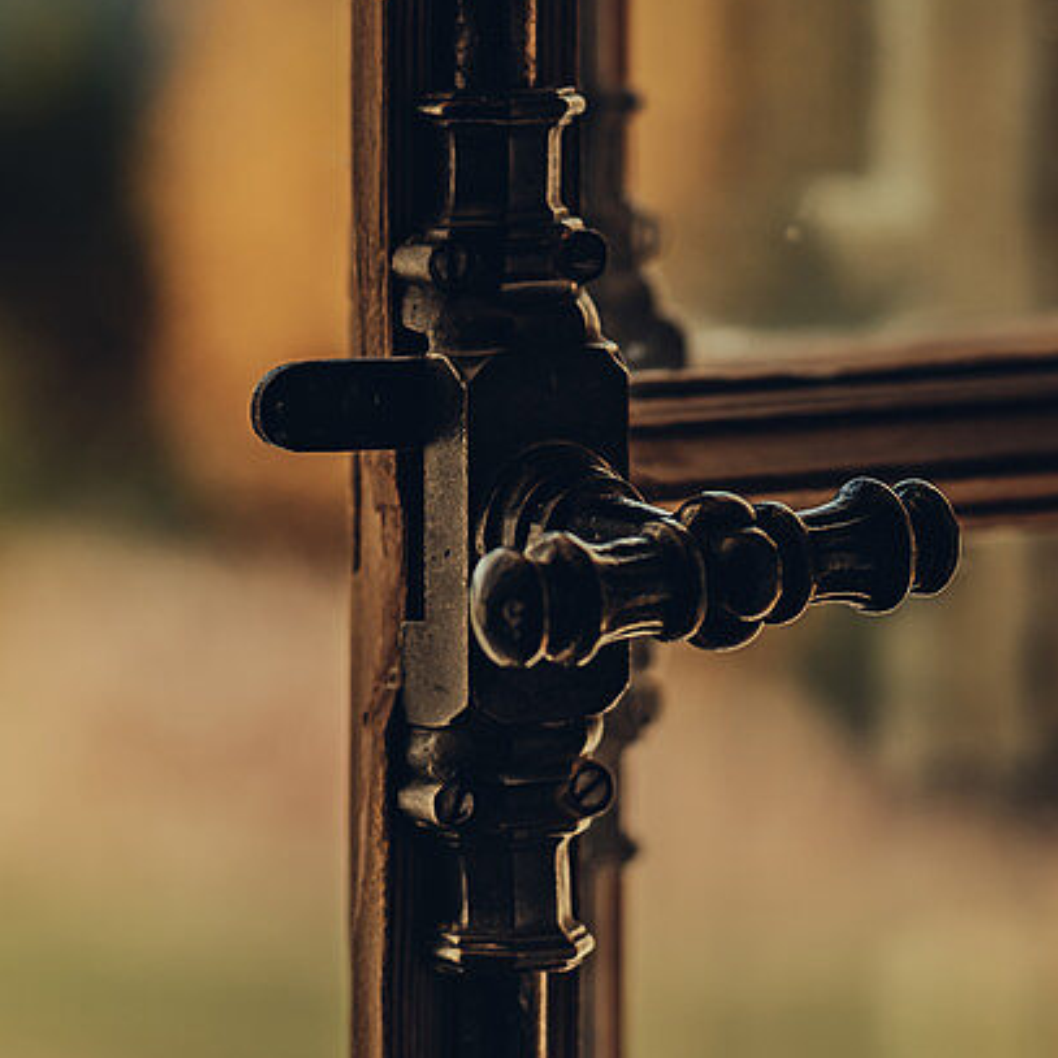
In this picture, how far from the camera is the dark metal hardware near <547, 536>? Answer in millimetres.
688
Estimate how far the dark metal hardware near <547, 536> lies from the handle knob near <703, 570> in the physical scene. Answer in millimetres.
25
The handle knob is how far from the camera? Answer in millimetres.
689
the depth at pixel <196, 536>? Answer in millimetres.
927
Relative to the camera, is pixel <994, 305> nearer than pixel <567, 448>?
No
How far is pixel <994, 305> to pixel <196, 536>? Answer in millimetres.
185
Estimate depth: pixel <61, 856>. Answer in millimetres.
922
